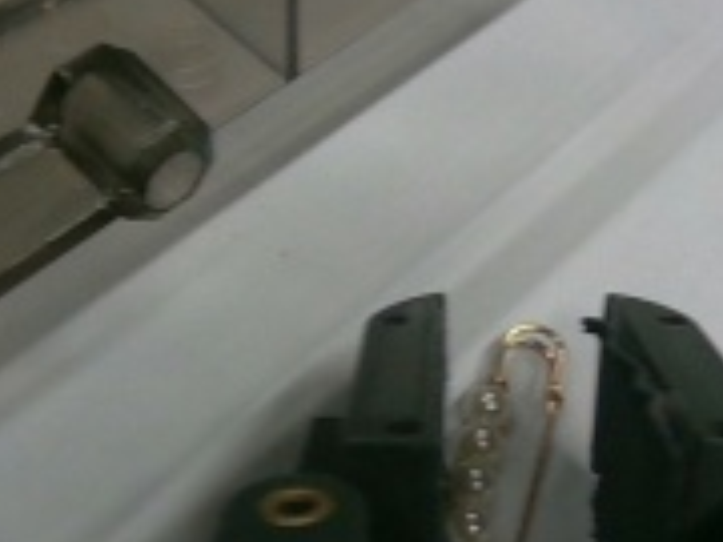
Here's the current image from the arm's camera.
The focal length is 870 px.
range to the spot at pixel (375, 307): 4.8 in
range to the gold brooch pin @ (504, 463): 4.3 in
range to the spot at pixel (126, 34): 5.8 in
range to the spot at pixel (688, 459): 2.7 in
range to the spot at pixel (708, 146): 5.5 in
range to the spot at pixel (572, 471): 4.3 in
